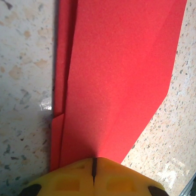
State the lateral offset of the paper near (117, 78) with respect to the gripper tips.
right: 0.5 in
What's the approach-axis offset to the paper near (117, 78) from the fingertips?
0.5 in
